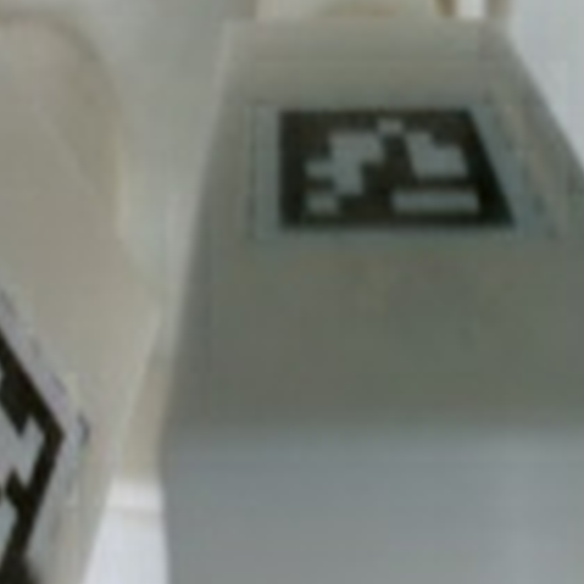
Prompt: Estimate the true distance between point (x=75, y=152) and point (x=169, y=442). Answer in m. A rough figure will do.
Response: 0.09 metres

Prompt: Estimate the true distance between point (x=247, y=86) and point (x=186, y=330). Answer in m. A rough figure will do.
Response: 0.04 metres

Prompt: Estimate the true distance between point (x=486, y=347) and point (x=342, y=41). Answer in m. A rough figure will do.
Response: 0.05 metres

Prompt: I want to know how far point (x=342, y=41) is from the camera. Answer in m. A rough figure will do.
Response: Point (x=342, y=41) sits about 0.11 metres away.

Prompt: Guess how far point (x=169, y=442) is from the lens. Answer in m. A rough figure will do.
Response: The depth is 0.06 metres.

Prompt: Is point (x=247, y=86) further away from the camera than point (x=486, y=347)? True or false?
Response: true

Prompt: Note to self: check how much farther point (x=75, y=152) is from the camera than point (x=186, y=330). Answer in m. A rough figure will do.
Response: It's 0.07 metres deeper.

Prompt: Depth to point (x=458, y=347), please. Answer in m. A rough figure will do.
Response: Roughly 0.06 metres from the viewpoint.

